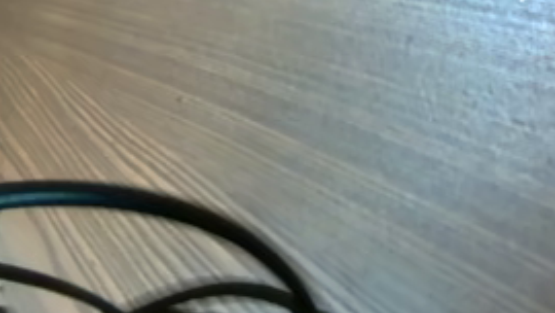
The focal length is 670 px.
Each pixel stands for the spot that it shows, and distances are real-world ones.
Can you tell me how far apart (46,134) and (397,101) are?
0.319 meters

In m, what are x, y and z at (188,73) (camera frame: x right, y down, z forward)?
(-0.048, -0.045, 0.353)

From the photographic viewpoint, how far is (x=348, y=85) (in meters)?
0.269

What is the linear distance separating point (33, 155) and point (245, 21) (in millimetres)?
256

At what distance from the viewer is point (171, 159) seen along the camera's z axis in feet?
1.168

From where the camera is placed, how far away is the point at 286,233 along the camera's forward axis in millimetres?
286

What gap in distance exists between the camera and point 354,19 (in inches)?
10.63

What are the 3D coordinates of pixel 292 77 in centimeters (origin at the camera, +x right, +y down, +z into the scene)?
(0.6, -3.4, 29.3)

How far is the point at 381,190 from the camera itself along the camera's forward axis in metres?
0.253

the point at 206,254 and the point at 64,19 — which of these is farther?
the point at 64,19

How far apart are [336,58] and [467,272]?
97mm

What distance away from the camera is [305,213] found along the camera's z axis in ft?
0.919

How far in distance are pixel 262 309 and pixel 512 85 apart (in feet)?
0.457

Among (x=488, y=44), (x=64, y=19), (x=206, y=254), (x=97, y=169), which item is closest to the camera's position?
(x=488, y=44)

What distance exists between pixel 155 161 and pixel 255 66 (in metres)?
0.093

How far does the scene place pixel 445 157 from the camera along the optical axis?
23.5 centimetres

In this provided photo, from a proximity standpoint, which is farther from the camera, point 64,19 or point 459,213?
point 64,19

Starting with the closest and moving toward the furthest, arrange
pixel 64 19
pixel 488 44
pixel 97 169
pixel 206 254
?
1. pixel 488 44
2. pixel 206 254
3. pixel 97 169
4. pixel 64 19

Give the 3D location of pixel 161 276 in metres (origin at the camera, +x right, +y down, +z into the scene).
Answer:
(-0.061, 0.063, 0.351)

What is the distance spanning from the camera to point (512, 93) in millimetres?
220

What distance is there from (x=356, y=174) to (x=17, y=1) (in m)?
0.434

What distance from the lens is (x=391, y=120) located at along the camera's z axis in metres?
0.252
